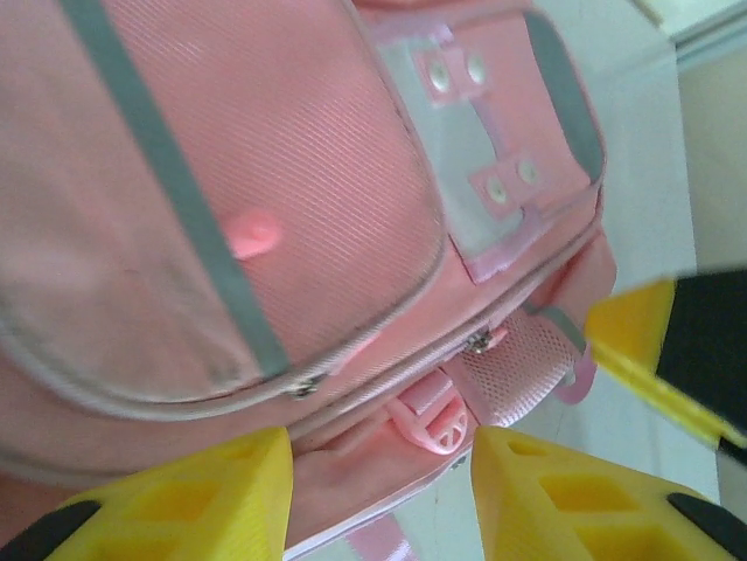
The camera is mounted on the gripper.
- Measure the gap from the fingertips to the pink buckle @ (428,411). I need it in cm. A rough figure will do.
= 10
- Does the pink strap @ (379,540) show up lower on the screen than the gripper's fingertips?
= Yes
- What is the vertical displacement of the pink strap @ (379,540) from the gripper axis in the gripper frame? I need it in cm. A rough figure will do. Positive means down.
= 16
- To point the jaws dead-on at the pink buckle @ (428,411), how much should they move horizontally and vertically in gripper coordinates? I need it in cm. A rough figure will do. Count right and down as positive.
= (2, 6)
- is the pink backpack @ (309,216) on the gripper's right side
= No
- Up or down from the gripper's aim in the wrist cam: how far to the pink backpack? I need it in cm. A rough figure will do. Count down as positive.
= -2
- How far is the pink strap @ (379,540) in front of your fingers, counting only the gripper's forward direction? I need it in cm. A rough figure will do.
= 8
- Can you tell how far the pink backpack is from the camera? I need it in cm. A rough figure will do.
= 15
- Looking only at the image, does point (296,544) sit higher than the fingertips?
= No
